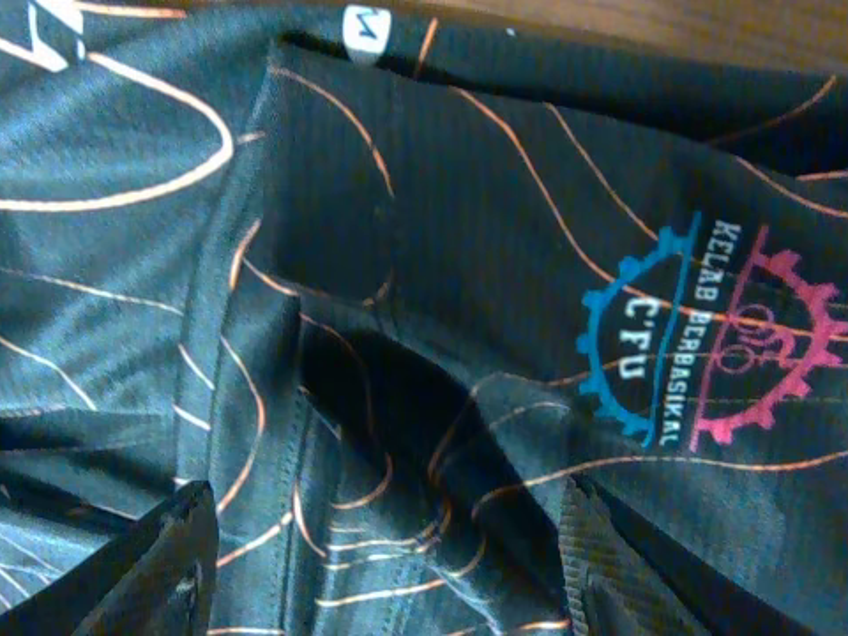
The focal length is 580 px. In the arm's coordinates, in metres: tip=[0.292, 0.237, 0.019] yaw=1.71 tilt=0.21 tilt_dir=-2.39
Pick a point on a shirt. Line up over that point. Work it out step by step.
Shirt: pixel (408, 265)
Going straight down, the gripper lands at: (401, 447)
Error right in the picture ~ 0.001 m
Error up in the picture ~ 0.039 m
Picture right, in the arm's axes = (cos(yaw), sin(yaw)) = (cos(1.71), sin(1.71)) = (-0.139, 0.990)
Picture up, in the arm's axes = (-sin(yaw), cos(yaw)) = (-0.990, -0.139)
Move = error right * picture right + error up * picture up = 0.001 * (-0.139, 0.990) + 0.039 * (-0.990, -0.139) = (-0.039, -0.004) m
Target = tip + move = (0.292, 0.237) + (-0.039, -0.004) = (0.253, 0.233) m
Length of the move = sqrt((-0.039)**2 + (-0.004)**2) = 0.039 m
Already lined up (within 0.02 m)? 0.039 >= 0.02, so no
